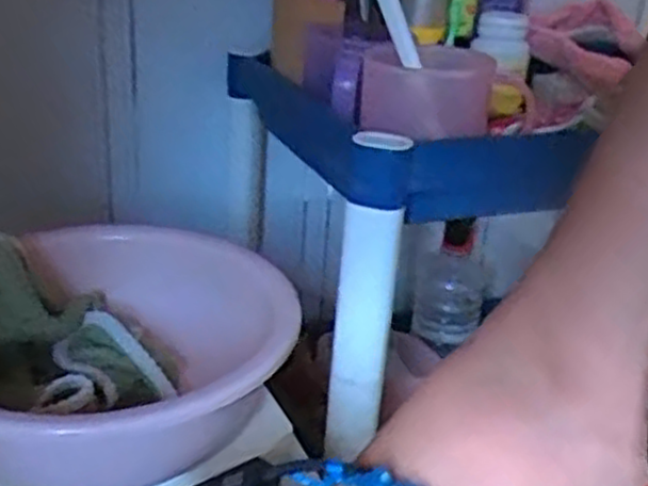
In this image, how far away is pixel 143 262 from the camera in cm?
55.0

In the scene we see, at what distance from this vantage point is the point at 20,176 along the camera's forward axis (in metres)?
0.819

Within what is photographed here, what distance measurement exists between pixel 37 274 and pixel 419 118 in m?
0.268

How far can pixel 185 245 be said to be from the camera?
542mm

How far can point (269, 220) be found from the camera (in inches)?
33.32

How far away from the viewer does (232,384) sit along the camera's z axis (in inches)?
15.53

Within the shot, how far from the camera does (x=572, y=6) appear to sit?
2.786 ft

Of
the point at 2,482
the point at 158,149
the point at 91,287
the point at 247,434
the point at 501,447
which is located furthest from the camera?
the point at 158,149

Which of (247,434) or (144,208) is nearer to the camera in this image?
(247,434)

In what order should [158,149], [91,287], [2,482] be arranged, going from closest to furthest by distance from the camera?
[2,482]
[91,287]
[158,149]

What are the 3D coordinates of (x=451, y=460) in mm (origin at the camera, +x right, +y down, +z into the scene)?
(50, 87, 326)

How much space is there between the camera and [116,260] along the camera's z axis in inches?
21.64

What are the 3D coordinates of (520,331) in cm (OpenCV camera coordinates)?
(7.8, 3.5, 32.8)

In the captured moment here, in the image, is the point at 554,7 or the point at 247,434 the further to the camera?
the point at 554,7

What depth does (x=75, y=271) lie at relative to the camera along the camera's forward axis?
545mm

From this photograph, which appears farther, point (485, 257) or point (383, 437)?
point (485, 257)

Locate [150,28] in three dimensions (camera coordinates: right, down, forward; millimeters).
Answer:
(-159, -197, 739)

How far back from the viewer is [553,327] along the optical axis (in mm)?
314

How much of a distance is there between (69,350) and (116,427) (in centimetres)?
14.8

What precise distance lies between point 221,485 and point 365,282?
205 millimetres

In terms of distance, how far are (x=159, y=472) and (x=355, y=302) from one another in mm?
175

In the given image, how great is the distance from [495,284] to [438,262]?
0.067 metres
